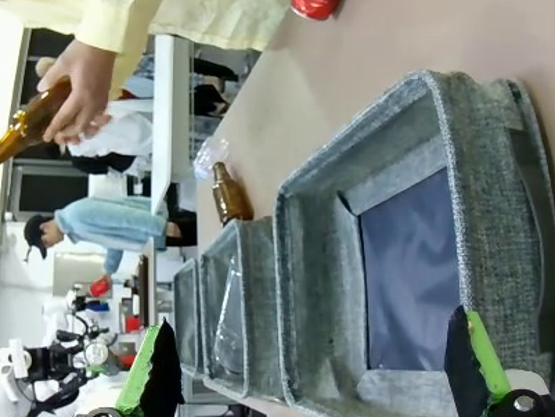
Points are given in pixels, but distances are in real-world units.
Estimate the distance that separates the spot at 74,226 and the spot at 179,169.
Roughly 2.6 ft
How much farther into the scene does the spot at 157,105 lie than the spot at 229,125?
Roughly 4.5 ft
I'd like the distance from the camera to the spot at 468,396.
Roughly 0.4 ft
Which is the more faraway one, the spot at 179,169 or the spot at 74,226?
The spot at 74,226
Give me the depth of the spot at 457,135.
Roughly 0.9 ft
The spot at 229,125 and the spot at 457,135: distance?
Roughly 2.6 ft
Find the distance between the spot at 97,233 and the camera.
Roughly 8.1 ft
